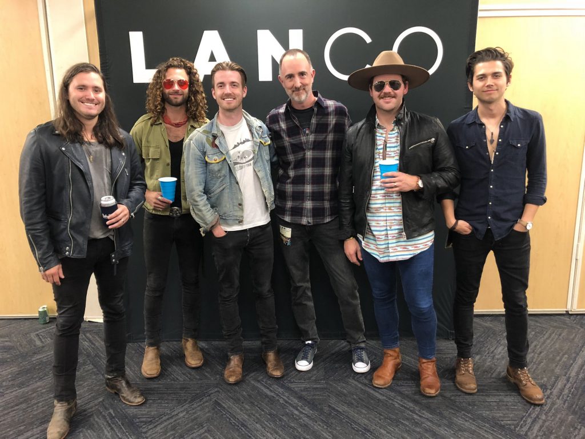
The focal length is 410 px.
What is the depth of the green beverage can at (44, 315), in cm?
350.6
